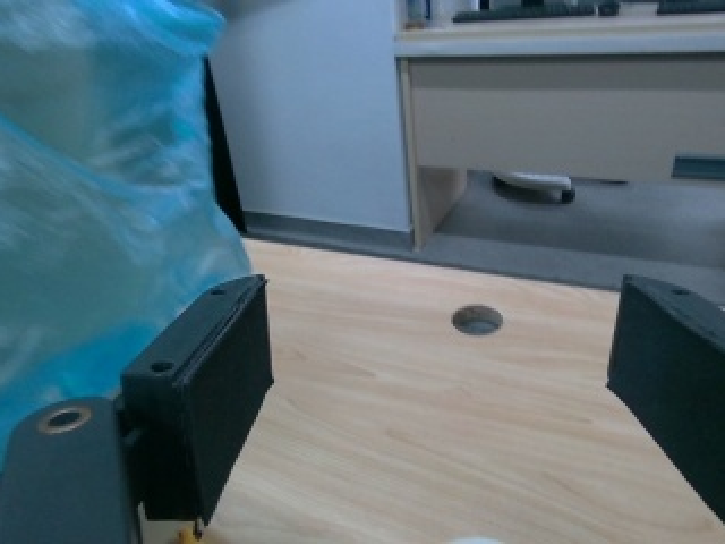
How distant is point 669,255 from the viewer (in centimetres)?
155.9

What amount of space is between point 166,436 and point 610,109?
1.47 m

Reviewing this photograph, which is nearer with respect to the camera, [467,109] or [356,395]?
[356,395]

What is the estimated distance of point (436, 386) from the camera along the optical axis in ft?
1.33

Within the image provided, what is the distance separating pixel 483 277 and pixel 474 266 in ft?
3.77

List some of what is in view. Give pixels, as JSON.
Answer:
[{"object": "bag", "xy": [41, 248]}]

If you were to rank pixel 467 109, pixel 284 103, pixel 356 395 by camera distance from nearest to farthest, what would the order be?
pixel 356 395
pixel 467 109
pixel 284 103

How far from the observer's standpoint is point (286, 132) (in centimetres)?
180.5

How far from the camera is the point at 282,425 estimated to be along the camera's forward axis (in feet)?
1.29

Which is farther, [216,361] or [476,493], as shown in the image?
[476,493]

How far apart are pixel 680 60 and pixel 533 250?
28.72 inches

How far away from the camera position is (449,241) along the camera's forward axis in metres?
1.82

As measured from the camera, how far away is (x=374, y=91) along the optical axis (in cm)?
155.9

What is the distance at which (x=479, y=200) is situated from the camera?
6.845 feet

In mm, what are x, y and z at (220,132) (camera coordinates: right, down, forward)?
(-459, -455, 1642)

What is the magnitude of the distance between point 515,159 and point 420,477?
132.1 centimetres

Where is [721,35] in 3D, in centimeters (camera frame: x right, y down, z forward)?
(82.7, -54.6, 106.8)

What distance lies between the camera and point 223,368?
78mm
